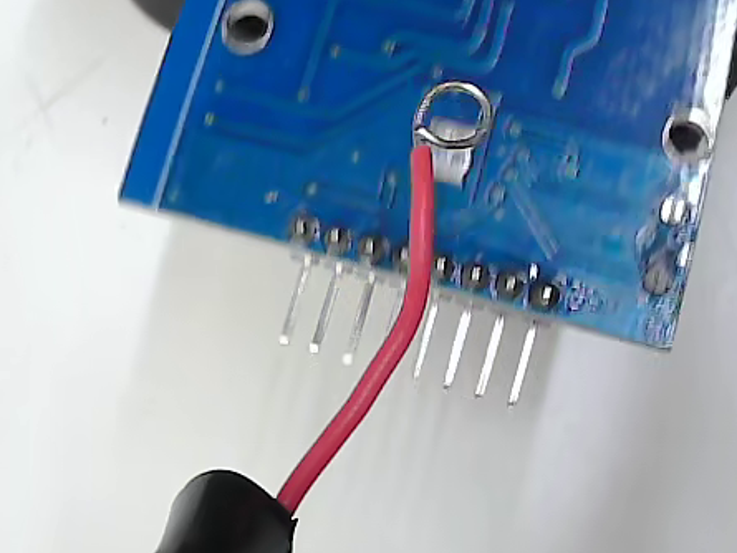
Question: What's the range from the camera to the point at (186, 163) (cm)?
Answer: 18.1 cm

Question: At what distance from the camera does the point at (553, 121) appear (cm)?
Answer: 17.9 cm

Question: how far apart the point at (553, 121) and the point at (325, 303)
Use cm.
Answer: 8.7 cm

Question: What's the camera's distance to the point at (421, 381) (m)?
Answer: 0.247 m

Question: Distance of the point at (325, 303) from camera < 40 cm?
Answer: yes

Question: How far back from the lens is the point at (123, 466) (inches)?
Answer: 9.9 in

